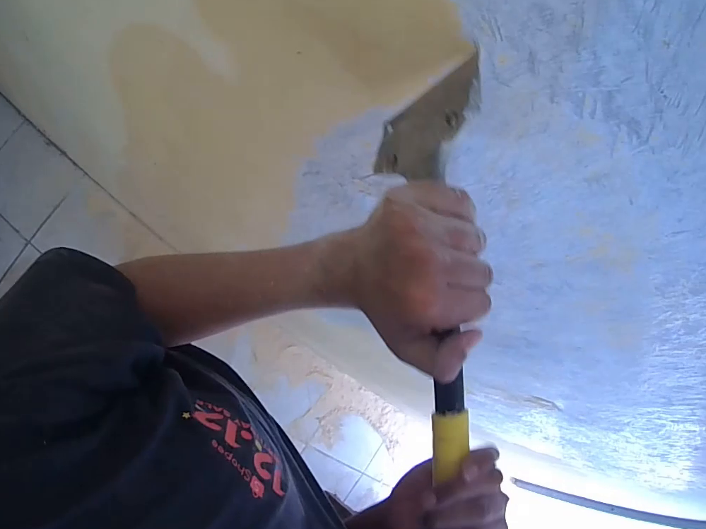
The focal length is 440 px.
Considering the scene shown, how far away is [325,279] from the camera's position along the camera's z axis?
0.285m

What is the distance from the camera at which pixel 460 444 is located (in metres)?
0.248

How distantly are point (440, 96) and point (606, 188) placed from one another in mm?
125

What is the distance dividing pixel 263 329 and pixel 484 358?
0.985 m

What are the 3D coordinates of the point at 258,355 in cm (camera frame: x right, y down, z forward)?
(-32.8, 32.7, 149.8)

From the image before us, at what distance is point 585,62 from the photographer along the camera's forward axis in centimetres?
18.2

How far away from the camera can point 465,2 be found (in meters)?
0.189

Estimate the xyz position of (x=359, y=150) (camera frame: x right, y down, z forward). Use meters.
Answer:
(0.006, -0.095, 0.354)

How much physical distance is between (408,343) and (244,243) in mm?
570

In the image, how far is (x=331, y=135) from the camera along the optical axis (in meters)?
0.353

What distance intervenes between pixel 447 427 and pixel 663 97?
22.1 centimetres

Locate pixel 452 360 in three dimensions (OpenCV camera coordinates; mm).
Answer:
(55, 53, 231)

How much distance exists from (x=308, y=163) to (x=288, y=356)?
1.221 meters

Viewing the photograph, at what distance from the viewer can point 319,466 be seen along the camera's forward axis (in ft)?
5.420

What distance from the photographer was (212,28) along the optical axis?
29.8cm

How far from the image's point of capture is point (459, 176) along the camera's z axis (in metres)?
0.312

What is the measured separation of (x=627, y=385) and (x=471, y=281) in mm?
397

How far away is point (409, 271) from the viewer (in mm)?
225
